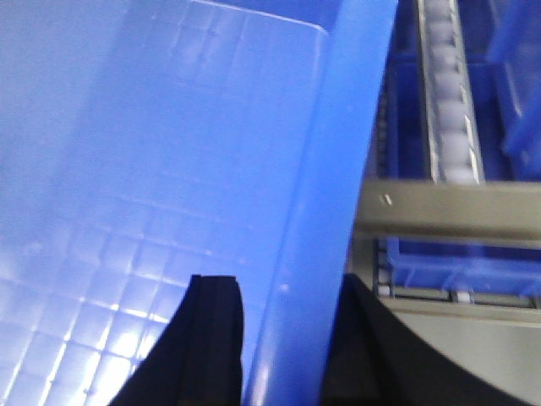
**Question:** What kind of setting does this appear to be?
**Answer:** It looks like a storage rack with grey metal bars and blue bins.

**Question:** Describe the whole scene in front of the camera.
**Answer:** A large, blurry blue object with a pale, glossy face dotted with rows of light spots fills the left and middle of the view, with two black gripper fingers at the bottom. Behind it on the right are grey metal bars and blue surfaces that look like parts of a rack with bins.

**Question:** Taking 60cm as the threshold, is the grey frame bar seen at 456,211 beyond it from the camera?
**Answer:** No.

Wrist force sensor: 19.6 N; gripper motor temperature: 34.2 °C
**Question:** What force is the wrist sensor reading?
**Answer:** 19.6 N

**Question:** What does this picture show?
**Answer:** It shows a close-up of a blue object with a shiny pale face by two black gripper fingers, with grey bars and blue surfaces behind it.

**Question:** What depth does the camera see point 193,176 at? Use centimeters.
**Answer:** It's 26.5cm away.

